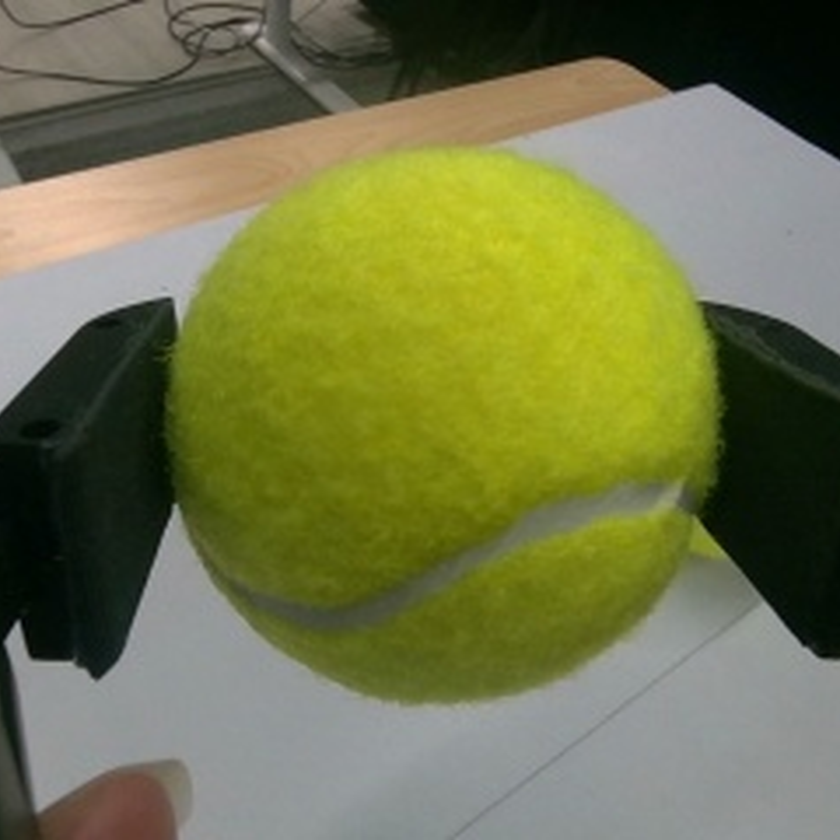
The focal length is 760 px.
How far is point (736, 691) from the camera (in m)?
0.260
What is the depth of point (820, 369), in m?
0.087
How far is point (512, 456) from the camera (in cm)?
7.6
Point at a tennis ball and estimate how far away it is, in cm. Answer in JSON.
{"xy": [439, 428], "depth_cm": 7.6}
